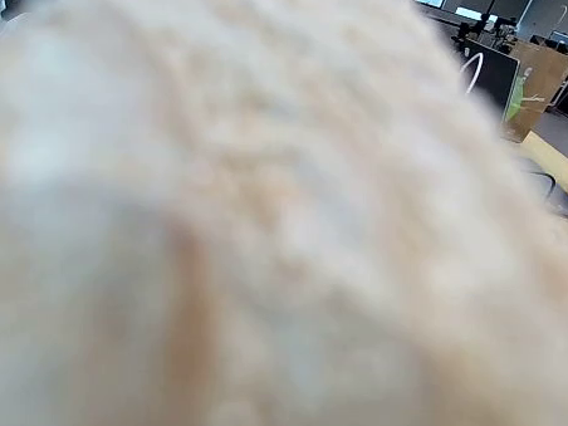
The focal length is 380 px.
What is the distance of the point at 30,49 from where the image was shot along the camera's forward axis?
0.073 meters

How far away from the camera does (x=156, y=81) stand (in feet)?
0.221

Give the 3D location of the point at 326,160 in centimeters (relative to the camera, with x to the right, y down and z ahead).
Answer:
(0.7, -0.9, 6.4)

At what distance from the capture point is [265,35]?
0.265 ft

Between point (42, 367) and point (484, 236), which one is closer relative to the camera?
point (42, 367)

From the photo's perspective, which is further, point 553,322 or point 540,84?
point 540,84

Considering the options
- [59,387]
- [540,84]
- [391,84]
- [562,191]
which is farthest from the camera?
[540,84]

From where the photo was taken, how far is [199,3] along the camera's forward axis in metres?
0.083

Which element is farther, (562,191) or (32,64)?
(562,191)

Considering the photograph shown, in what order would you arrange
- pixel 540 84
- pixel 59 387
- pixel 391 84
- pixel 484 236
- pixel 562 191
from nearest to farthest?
1. pixel 59 387
2. pixel 484 236
3. pixel 391 84
4. pixel 562 191
5. pixel 540 84

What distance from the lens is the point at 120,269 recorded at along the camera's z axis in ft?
0.156

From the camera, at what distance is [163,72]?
0.226 ft

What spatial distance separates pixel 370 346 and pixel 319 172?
0.029 m

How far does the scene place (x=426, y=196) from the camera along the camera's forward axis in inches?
2.54

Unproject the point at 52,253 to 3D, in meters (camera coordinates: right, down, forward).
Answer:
(-0.029, 0.005, 0.048)

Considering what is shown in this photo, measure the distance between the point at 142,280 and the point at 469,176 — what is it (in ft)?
0.194

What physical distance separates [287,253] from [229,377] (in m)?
0.018

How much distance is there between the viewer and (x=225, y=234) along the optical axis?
5.3cm

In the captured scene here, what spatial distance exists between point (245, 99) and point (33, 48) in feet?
0.137

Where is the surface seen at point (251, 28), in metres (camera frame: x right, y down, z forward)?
(-0.007, -0.038, 0.081)

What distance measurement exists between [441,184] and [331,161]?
0.79 inches

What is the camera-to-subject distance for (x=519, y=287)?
0.057 meters
